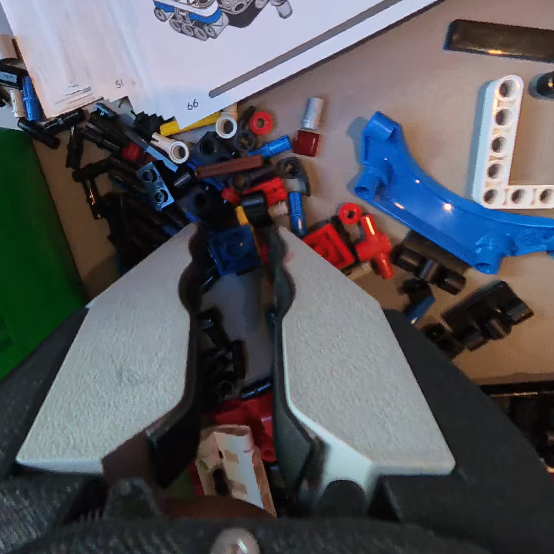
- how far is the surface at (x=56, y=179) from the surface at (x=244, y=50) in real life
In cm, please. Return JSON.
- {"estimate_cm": 9.3}
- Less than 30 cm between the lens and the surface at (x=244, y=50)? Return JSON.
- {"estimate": true}
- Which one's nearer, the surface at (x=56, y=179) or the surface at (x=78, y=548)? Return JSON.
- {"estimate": "surface at (x=78, y=548)"}
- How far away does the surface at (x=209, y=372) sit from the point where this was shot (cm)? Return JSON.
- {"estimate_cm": 17.5}
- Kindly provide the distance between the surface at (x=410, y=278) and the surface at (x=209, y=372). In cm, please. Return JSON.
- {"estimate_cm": 8.9}
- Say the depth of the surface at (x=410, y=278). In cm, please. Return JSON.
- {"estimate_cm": 15.8}
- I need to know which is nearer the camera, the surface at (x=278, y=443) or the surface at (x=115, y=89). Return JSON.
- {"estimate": "surface at (x=278, y=443)"}
